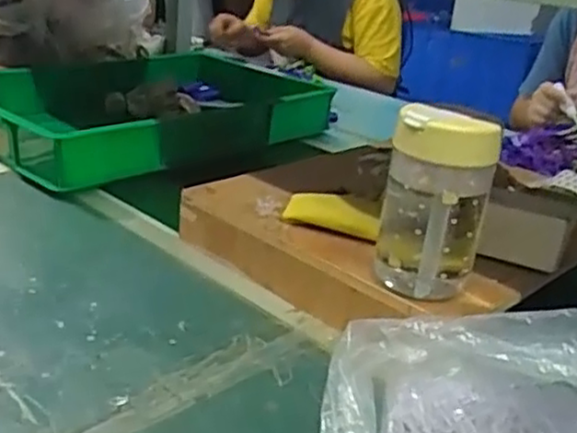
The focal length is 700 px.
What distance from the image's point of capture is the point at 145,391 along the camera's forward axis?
53.4 cm

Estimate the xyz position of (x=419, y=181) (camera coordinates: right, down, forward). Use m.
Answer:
(0.103, -0.027, 0.553)

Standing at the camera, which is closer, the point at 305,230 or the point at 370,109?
the point at 305,230

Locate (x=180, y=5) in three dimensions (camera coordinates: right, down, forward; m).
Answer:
(-0.208, -0.408, 1.333)

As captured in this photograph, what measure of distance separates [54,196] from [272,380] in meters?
0.435

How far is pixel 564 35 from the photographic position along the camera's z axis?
1.369m

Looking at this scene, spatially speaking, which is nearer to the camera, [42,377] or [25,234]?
[42,377]

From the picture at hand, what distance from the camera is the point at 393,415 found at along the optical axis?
50.2 centimetres

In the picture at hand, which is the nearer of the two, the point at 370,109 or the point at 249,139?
the point at 249,139

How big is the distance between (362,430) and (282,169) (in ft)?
1.713

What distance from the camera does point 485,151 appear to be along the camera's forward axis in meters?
0.534

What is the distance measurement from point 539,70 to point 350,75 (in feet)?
1.615

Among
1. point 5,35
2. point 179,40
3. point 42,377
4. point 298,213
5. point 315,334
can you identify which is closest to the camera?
point 42,377

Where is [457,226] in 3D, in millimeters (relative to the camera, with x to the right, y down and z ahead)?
(135, 8, 564)

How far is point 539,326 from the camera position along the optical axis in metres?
0.383

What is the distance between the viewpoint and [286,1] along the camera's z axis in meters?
1.723

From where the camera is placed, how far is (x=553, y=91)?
1.227m

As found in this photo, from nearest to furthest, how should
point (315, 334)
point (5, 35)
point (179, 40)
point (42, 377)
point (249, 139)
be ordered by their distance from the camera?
point (42, 377), point (315, 334), point (249, 139), point (5, 35), point (179, 40)

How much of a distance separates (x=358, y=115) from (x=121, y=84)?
0.481 meters

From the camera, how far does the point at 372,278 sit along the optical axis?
24.80 inches

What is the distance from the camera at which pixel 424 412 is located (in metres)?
0.499

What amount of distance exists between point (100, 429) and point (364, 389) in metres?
0.198

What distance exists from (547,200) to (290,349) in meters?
0.298
